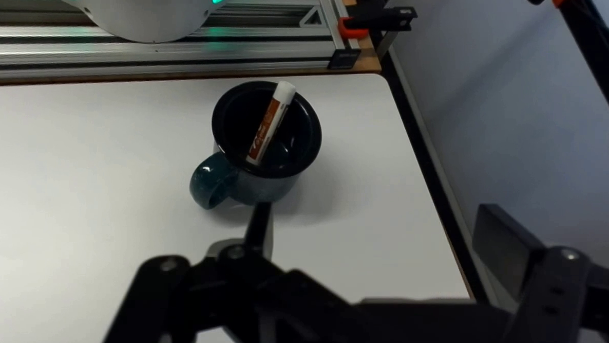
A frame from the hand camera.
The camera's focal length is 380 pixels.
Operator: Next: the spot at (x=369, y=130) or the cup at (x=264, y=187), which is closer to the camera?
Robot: cup at (x=264, y=187)
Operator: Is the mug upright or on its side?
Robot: Upright
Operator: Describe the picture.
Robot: A robot gripper's camera looks down at a white table where a dark teal mug holds a marker, with metal rails behind it.
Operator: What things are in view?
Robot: A dark mug, a marker, a white table, metal rails, an orange and black clamp, and black gripper parts.
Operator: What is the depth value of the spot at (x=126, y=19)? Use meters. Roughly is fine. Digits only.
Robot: 0.39
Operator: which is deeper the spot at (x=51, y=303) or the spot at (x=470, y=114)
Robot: spot at (x=470, y=114)
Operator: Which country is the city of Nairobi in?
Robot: Nairobi is in Kenya.
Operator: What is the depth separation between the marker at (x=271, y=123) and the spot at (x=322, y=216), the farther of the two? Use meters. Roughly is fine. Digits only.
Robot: 0.06
